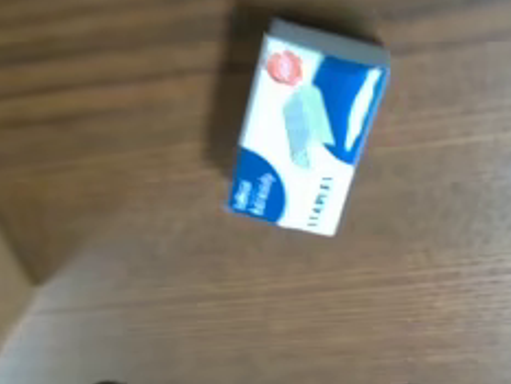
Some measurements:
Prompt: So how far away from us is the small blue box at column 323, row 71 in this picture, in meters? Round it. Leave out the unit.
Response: 0.17

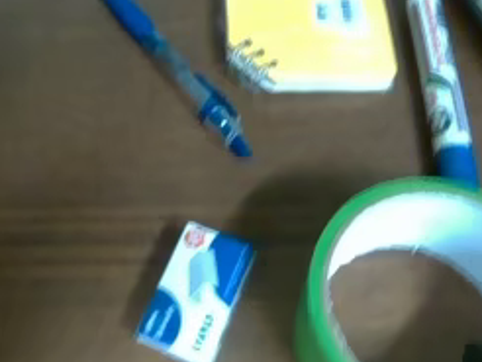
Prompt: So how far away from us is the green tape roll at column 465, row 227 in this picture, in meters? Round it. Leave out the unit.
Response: 0.24

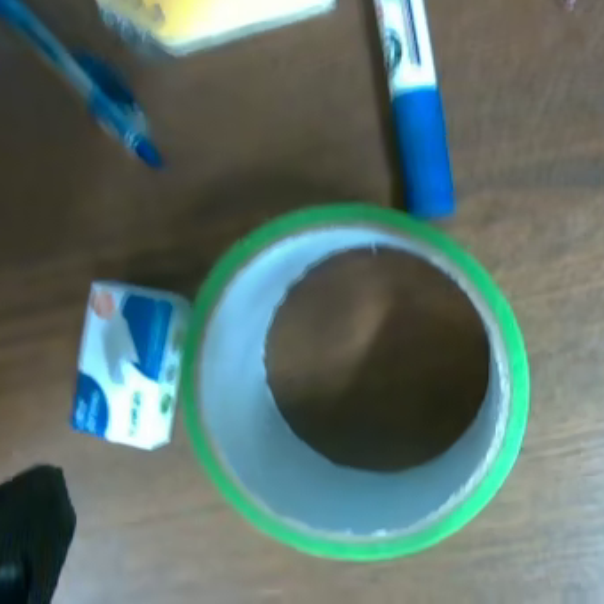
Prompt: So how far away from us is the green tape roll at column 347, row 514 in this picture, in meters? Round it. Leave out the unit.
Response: 0.16

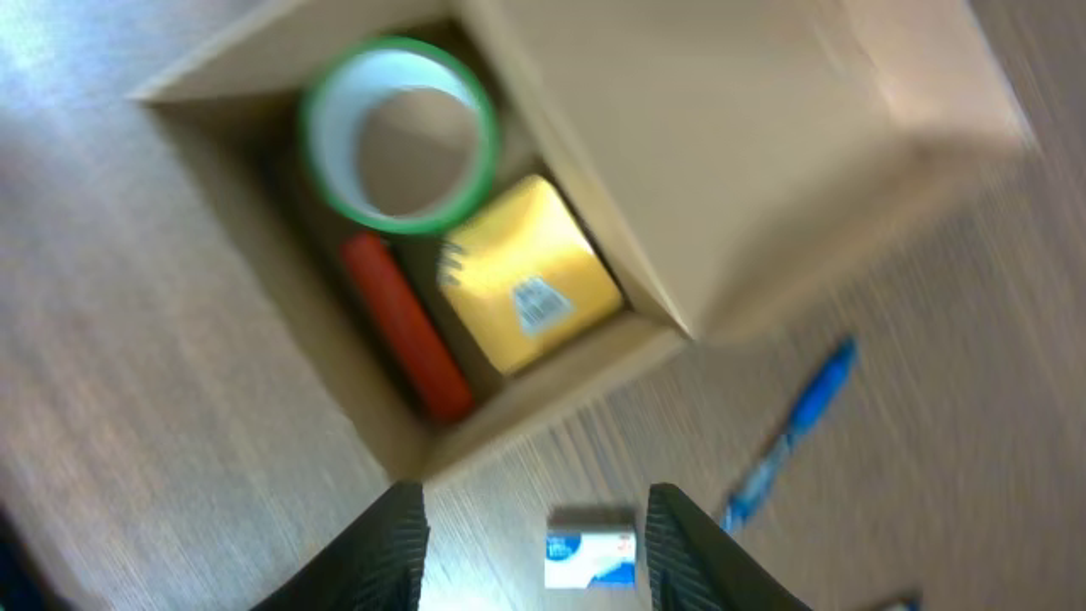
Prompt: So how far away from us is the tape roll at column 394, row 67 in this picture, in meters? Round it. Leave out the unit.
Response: 0.27

